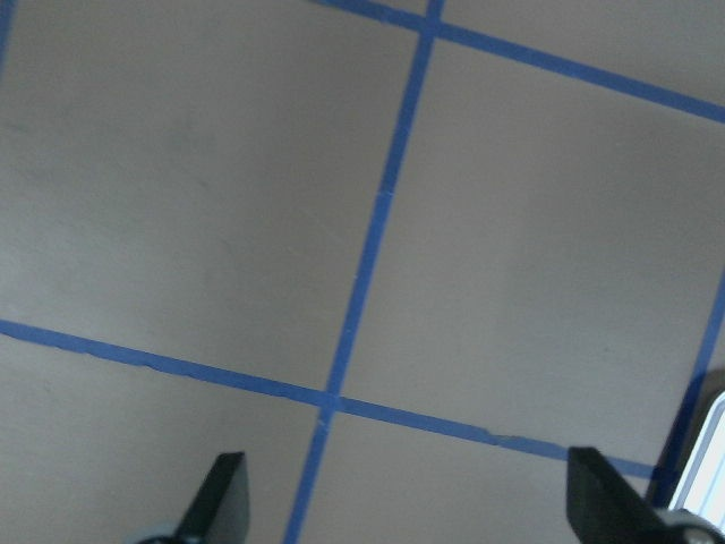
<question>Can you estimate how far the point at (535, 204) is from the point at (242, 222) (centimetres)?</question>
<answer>17.6cm.</answer>
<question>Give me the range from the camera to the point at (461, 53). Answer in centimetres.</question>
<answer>30.6cm.</answer>
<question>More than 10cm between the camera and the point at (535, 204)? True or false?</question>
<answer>True.</answer>
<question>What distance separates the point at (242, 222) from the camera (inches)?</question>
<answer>12.2in.</answer>
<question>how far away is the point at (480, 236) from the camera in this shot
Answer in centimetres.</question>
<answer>32.1cm.</answer>
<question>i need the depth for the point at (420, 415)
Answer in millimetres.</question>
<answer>335mm.</answer>
